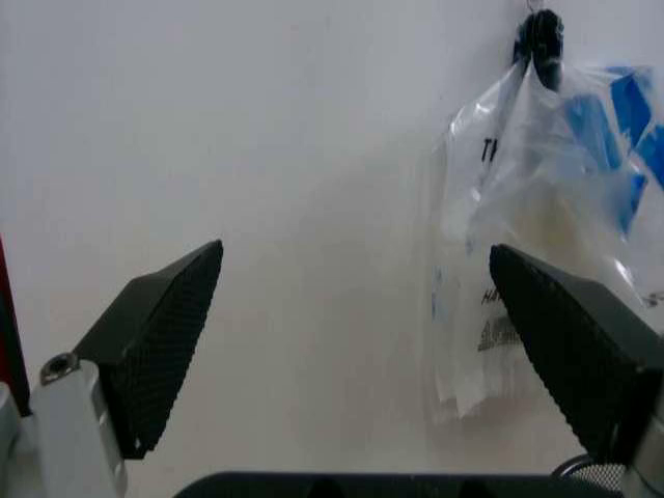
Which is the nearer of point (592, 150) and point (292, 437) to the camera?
point (592, 150)

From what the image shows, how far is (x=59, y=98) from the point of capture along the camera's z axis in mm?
468

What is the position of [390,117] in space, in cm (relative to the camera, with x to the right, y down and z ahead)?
(8.7, -14.4, 48.1)

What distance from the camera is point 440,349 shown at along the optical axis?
1.557 feet

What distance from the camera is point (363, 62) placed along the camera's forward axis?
18.47 inches

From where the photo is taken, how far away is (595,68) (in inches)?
18.71

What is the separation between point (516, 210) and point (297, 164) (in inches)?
12.48

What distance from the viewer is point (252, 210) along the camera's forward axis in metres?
0.496

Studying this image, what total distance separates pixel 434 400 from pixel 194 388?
1.268ft

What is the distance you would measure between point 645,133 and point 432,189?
27.7 centimetres

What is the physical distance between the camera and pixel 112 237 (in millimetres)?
499

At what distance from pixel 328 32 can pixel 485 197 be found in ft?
0.900

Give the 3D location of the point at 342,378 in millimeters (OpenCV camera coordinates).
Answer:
(21, 152, 537)

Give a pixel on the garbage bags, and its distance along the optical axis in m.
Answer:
(540, 206), 0.484 m

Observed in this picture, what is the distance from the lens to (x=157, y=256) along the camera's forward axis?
50.4 centimetres

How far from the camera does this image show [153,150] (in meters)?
0.481
